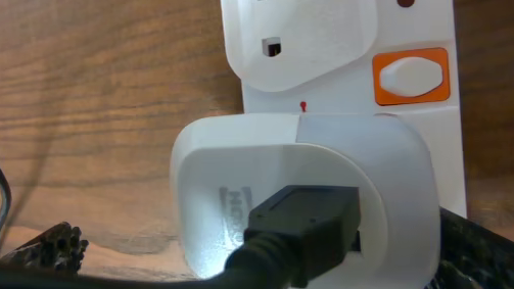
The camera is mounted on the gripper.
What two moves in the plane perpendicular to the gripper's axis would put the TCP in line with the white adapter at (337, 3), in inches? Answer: Right by 1.2 in / up by 2.4 in.
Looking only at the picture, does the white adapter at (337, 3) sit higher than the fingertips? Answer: Yes.
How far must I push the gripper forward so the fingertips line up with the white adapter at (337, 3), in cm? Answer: 3.2 cm.
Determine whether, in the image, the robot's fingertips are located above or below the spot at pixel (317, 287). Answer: Above.
